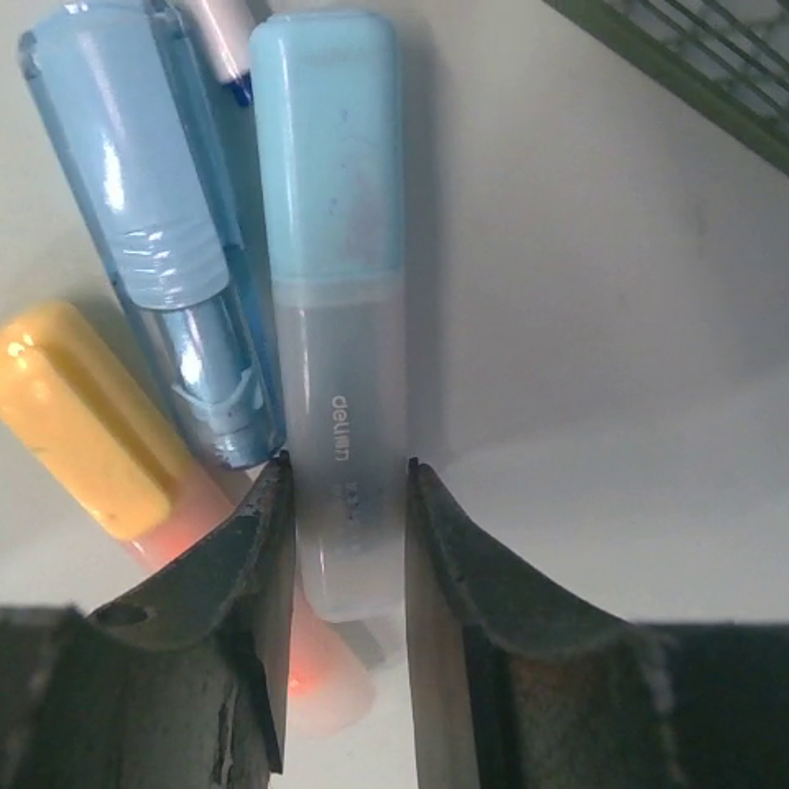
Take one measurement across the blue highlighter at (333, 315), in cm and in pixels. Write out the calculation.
Actual size ≈ 2.2 cm
Endpoints: (276, 319), (403, 311)
Size in the image = √((403 − 276)² + (319 − 311)²) = 127 px
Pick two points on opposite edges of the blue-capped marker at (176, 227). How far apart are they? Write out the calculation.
Actual size ≈ 2.4 cm
Endpoints: (102, 258), (233, 205)
Size in the image = √((233 − 102)² + (258 − 205)²) = 141 px
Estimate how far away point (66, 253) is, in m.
0.13
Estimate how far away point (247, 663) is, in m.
0.07
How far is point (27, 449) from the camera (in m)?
0.15
